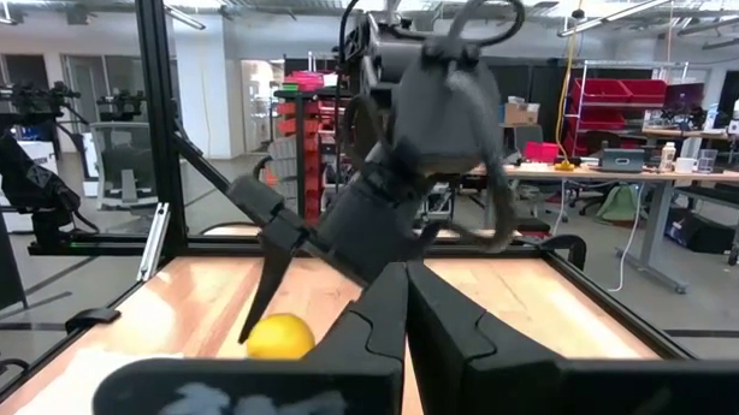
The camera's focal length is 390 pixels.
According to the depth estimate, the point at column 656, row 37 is 460 cm from the camera.
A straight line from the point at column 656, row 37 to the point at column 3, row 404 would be 605 cm long.
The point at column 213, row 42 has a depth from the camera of 464 cm.
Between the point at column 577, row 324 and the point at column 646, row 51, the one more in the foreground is the point at column 577, row 324.
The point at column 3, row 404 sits 37 cm from the camera.
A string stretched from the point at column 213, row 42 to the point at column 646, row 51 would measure 516 cm.
